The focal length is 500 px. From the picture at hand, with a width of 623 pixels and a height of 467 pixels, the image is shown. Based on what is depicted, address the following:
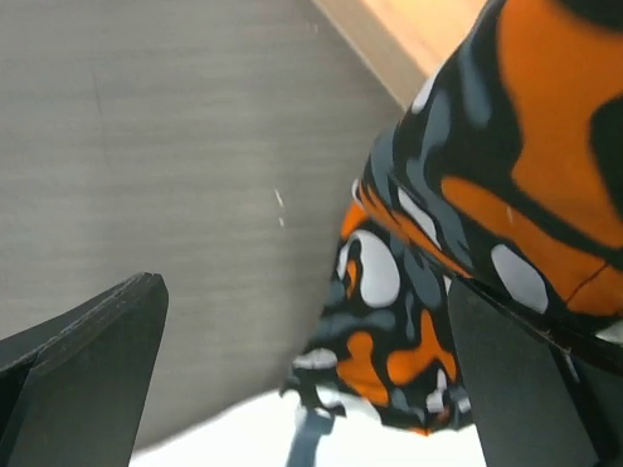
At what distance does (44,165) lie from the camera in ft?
1.138

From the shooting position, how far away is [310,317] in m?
0.325

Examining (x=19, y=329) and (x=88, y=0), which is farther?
(x=88, y=0)

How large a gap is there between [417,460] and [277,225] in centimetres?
17.0

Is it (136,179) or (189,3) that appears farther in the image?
(189,3)

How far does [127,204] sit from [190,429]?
15.5cm

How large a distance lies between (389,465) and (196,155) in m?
0.237

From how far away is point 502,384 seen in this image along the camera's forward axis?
0.356ft

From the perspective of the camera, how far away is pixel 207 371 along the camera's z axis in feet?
1.032

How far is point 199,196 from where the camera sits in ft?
1.136

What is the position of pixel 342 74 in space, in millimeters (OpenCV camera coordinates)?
(24, -122, 376)

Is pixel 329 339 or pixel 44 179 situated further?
pixel 44 179

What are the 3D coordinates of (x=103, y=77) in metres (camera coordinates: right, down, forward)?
(-0.156, -0.117, 0.368)

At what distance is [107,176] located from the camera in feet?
1.139

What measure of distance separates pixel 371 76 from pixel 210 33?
0.427 ft

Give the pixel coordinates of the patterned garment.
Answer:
[506, 222]

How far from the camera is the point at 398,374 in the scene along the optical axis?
0.936 feet

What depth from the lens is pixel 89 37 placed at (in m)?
0.377
